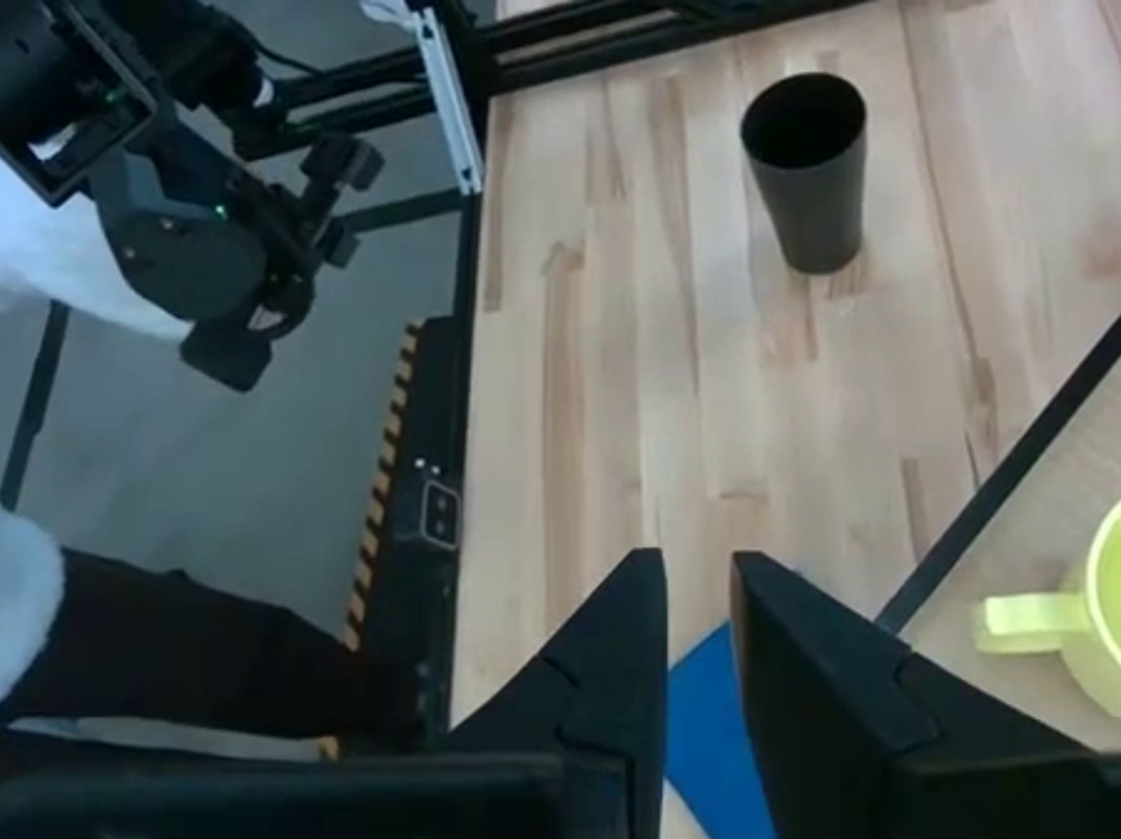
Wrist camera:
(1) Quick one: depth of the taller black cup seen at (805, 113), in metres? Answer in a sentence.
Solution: Relative to the camera, the taller black cup seen at (805, 113) sits at a depth of 0.528m.
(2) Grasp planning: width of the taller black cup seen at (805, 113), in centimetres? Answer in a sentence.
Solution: Edge to edge, the taller black cup seen at (805, 113) spans 6.9cm.
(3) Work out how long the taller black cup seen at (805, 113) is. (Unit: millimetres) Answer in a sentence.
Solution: The estimated length of the taller black cup seen at (805, 113) is 134mm.
